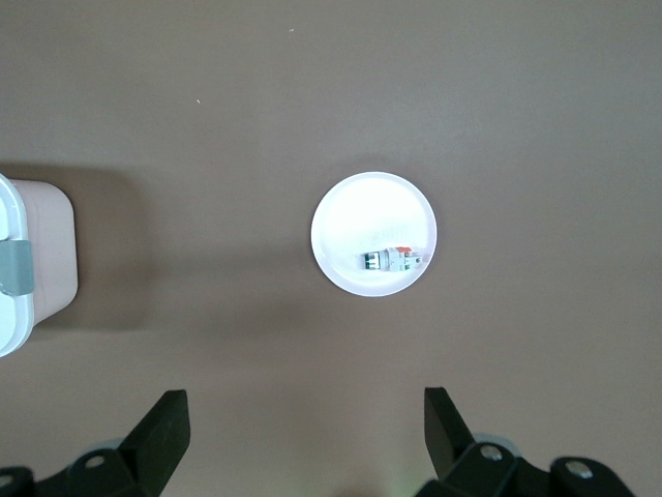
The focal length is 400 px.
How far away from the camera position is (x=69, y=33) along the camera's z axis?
566 millimetres

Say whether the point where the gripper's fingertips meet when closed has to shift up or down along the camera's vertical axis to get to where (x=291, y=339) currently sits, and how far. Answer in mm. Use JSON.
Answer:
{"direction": "down", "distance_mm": 81}

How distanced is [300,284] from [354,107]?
274 mm

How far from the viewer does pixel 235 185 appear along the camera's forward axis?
1.958 ft

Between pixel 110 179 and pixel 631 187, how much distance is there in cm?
77.8

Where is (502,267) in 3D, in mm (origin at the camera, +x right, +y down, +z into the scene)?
(258, 27, 610)

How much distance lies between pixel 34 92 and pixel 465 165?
63.9 centimetres

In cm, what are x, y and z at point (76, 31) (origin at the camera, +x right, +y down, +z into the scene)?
(-36.7, -31.1, 56.5)

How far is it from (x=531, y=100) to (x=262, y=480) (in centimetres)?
73.6

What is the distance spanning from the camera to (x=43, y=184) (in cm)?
56.4

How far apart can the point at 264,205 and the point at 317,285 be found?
0.476 ft

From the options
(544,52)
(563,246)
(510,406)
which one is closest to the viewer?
(544,52)

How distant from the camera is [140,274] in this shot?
2.032ft

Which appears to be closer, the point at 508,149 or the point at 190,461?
the point at 508,149

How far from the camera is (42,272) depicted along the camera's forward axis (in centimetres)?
51.5

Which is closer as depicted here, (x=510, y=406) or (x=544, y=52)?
(x=544, y=52)

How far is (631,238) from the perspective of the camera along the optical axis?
601mm

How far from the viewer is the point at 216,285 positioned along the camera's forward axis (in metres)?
0.621

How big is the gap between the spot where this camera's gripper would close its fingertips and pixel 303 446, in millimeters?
567

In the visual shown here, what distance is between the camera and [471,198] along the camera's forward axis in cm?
59.5

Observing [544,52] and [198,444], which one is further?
[198,444]

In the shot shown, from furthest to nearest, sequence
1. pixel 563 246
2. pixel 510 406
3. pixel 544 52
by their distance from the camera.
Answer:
pixel 510 406 > pixel 563 246 > pixel 544 52

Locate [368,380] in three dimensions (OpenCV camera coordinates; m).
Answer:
(0.057, 0.209, 0.642)

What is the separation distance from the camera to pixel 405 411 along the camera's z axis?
0.650m

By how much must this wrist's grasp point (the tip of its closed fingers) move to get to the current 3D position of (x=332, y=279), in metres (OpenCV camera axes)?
(0.010, -0.016, 0.436)

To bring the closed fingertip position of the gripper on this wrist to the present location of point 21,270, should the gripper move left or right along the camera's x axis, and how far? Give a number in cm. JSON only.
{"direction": "left", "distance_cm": 35.3}

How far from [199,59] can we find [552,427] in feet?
2.601
